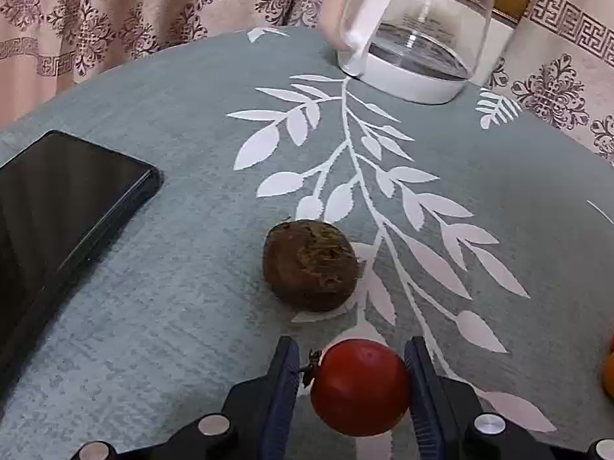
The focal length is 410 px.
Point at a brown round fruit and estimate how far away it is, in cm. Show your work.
Location: (310, 264)
Edges: (262, 258), (357, 272)
Size in pixels = sqrt((357 - 262)^2 + (272 - 258)^2) = 96 px
Physical size ≈ 3.9 cm
Depth = focal length * physical size / size in pixels = 410 * 3.9 / 96 = 16.7 cm
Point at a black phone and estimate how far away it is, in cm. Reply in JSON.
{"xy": [10, 249], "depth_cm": 11.5}
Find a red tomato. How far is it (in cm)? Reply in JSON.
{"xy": [361, 386], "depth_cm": 10.3}
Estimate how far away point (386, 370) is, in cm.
10.7
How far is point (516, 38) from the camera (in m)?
0.46
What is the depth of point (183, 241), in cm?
16.2
